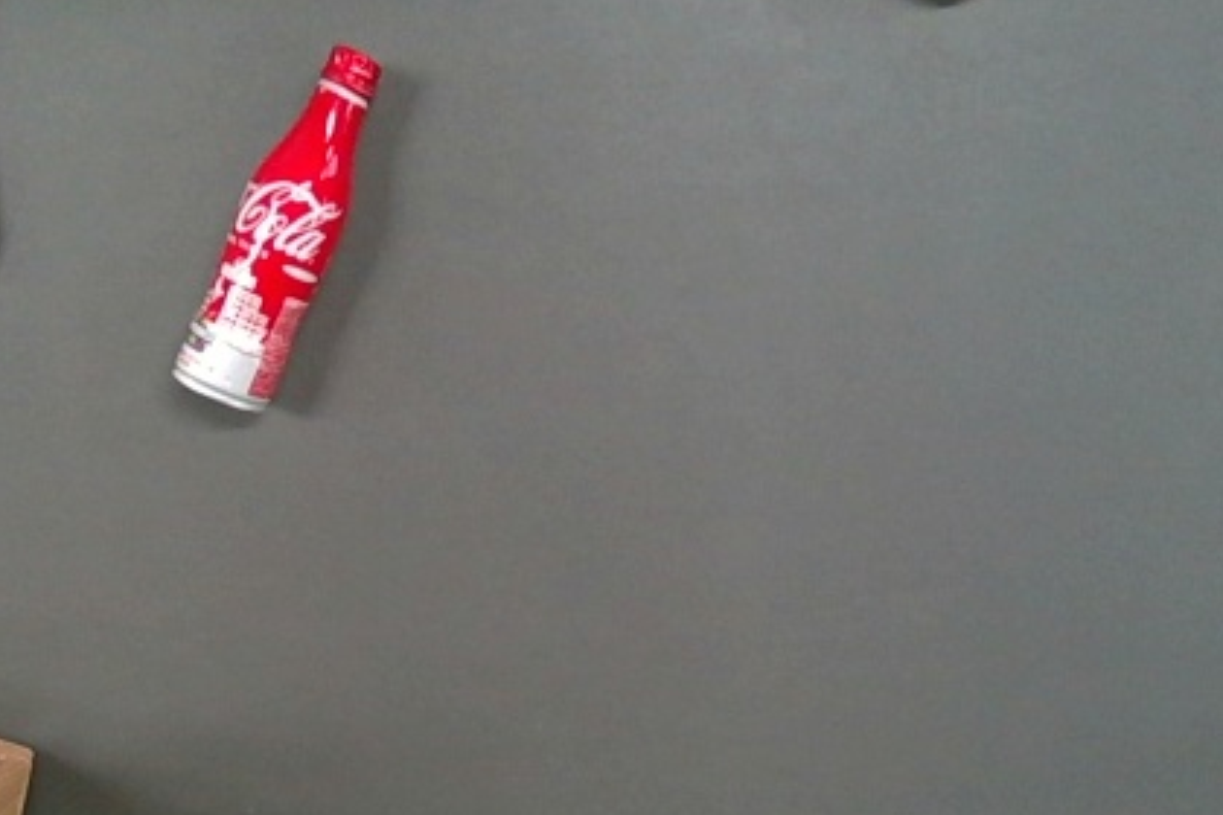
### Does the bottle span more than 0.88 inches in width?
Yes.

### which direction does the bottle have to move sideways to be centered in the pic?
Right.

